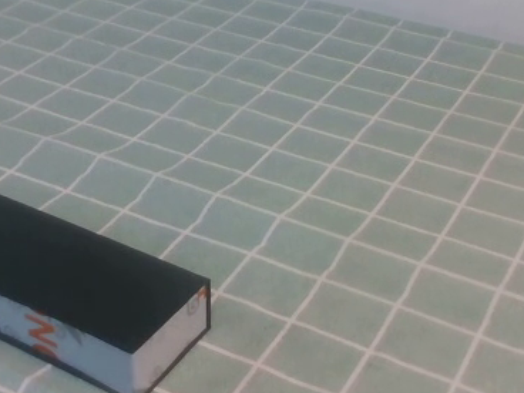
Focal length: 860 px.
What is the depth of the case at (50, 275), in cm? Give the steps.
Physical size ~ 7.5 cm
Edges: (17, 344), (75, 225)
Size in pixels = sqrt((75 - 17)**2 + (344 - 225)**2) = 132 px
Distance from the camera = focal length * physical size / size in pixels = 860 * 7.5 / 132 = 48.9 cm
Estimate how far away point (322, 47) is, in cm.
83.8
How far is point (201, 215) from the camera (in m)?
0.60
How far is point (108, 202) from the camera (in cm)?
61.1
